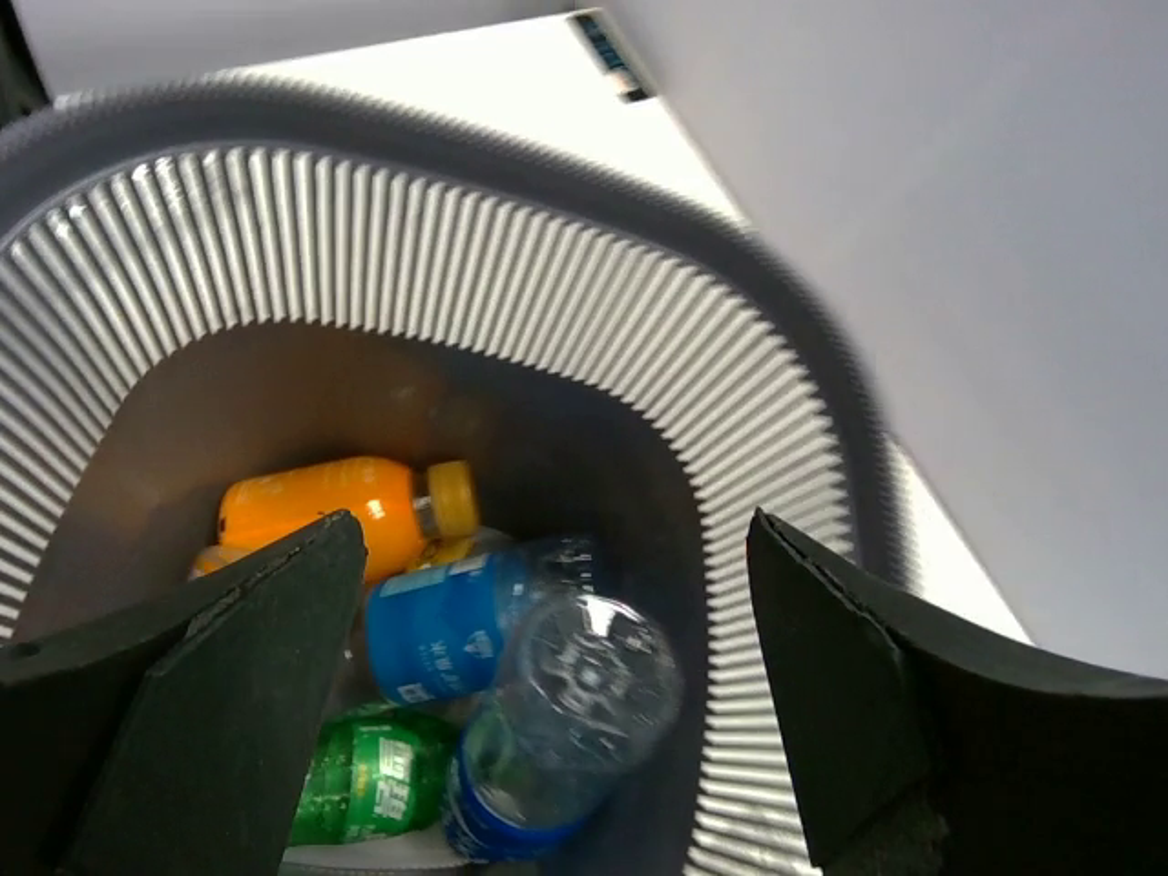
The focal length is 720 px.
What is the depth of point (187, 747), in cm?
8.3
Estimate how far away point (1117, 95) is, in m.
0.39
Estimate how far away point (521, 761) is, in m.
0.27
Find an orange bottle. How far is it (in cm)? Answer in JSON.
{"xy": [404, 510], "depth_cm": 35.1}
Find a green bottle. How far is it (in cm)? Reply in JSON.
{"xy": [375, 780], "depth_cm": 30.8}
